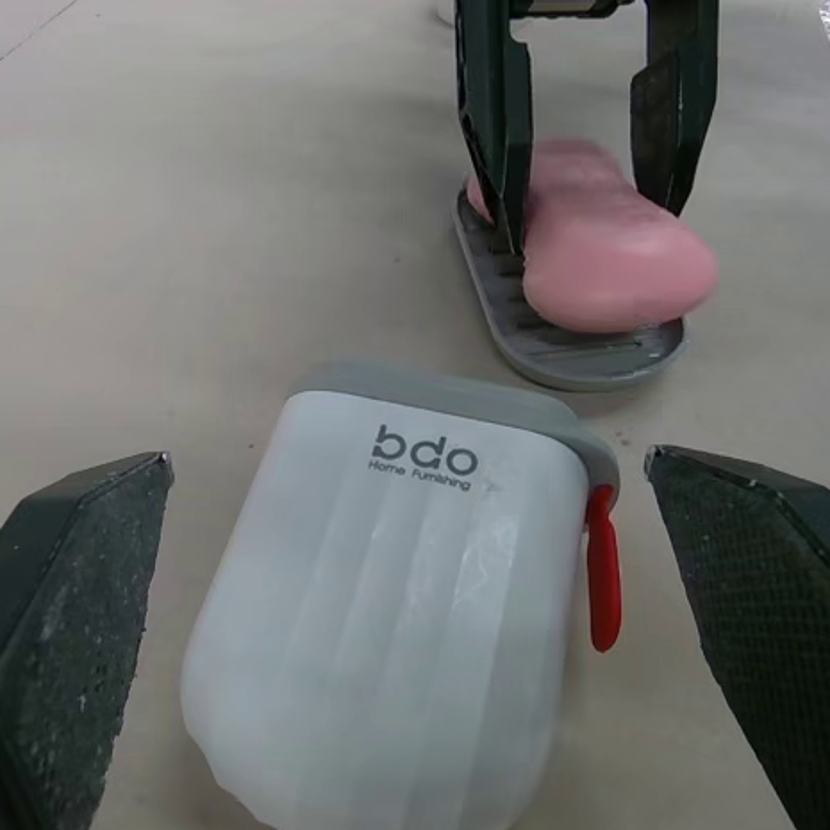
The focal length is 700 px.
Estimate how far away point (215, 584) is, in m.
0.119
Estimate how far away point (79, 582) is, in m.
0.069
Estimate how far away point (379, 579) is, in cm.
11.3
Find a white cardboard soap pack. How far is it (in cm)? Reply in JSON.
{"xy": [373, 668], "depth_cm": 10.4}
